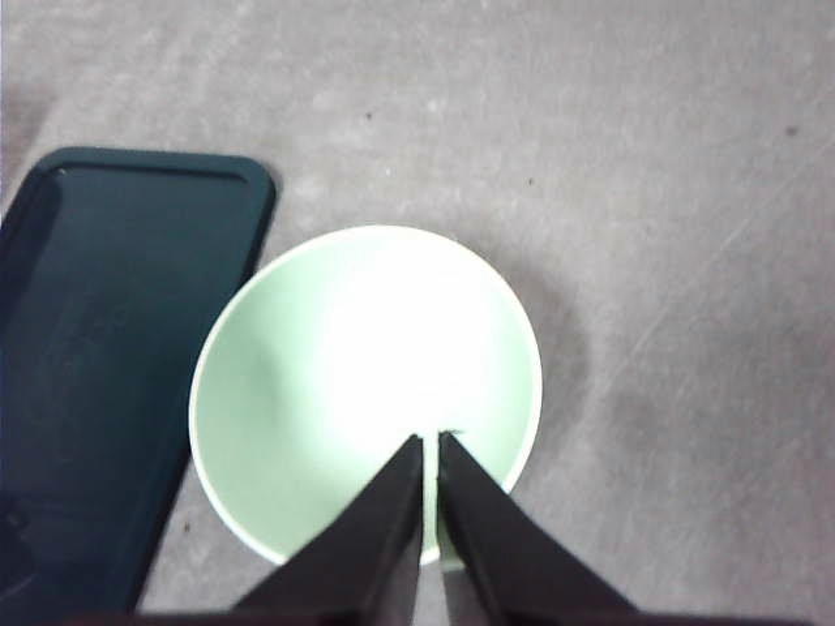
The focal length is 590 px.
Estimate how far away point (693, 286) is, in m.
0.277
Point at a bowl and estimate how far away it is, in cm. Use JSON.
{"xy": [351, 380], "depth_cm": 28.6}
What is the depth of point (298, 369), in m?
0.289
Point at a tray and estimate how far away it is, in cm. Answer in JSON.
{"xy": [103, 354], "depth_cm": 30.6}
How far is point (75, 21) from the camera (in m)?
0.431
